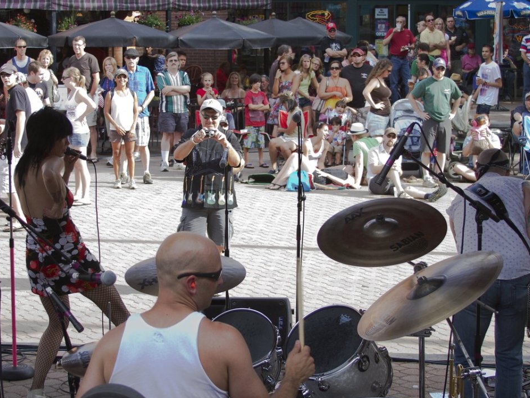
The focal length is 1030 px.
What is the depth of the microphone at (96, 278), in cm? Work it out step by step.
Edge pixels: (72, 278), (116, 275)
Real size across the line of sight: about 26.7 cm
Size in the image = sqrt((116 - 72)^2 + (278 - 275)^2) = 44 px
Depth = focal length * real size / size in the image = 1030 * 26.7 / 44 = 625.0 cm
